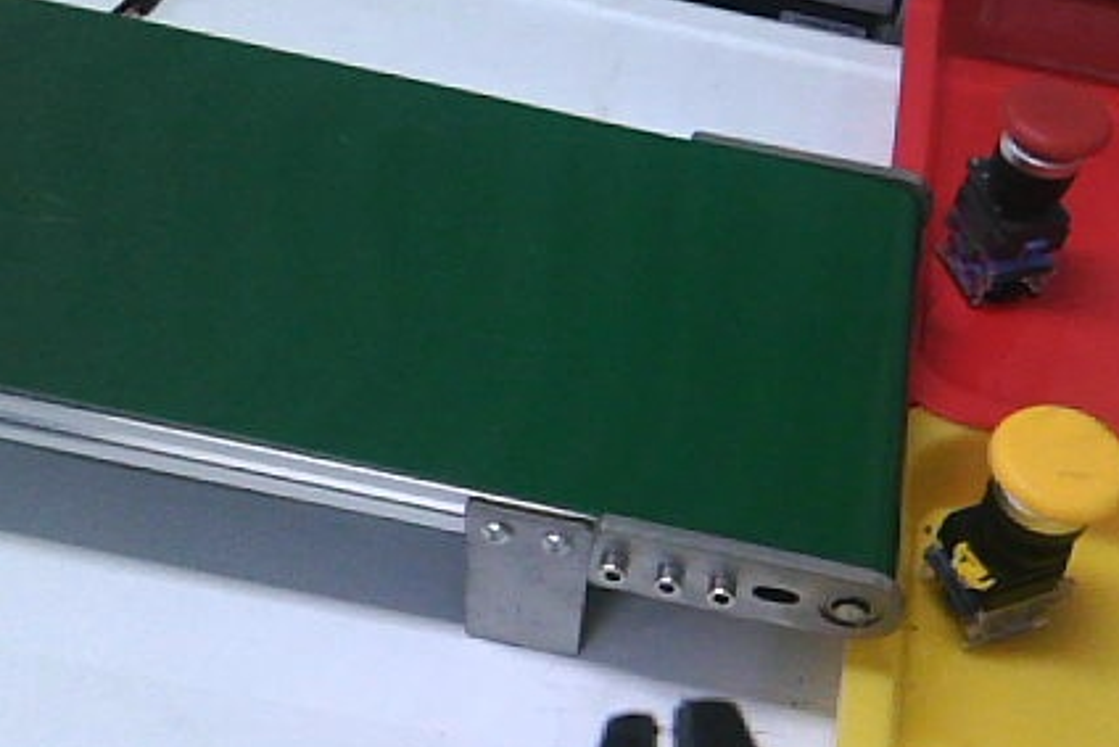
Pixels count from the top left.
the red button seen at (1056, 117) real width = 3.4 centimetres
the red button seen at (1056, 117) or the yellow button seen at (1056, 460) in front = the yellow button
